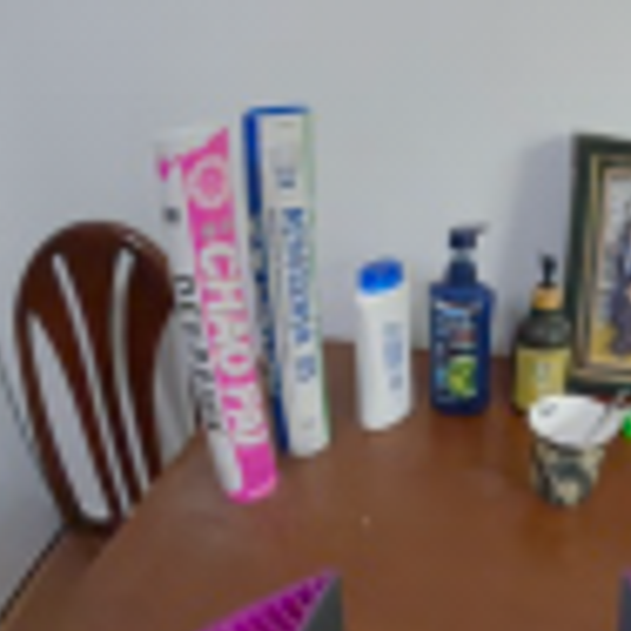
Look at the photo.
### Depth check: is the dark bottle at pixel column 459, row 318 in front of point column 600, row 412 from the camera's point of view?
no

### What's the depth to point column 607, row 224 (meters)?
The depth is 0.684 m.

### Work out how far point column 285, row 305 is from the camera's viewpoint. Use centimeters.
The camera is 61.4 cm from point column 285, row 305.

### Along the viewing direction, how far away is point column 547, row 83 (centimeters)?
69.4 cm.

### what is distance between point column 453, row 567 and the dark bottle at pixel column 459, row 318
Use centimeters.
My estimate is 29.0 cm.

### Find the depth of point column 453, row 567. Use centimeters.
The camera is 51.5 cm from point column 453, row 567.

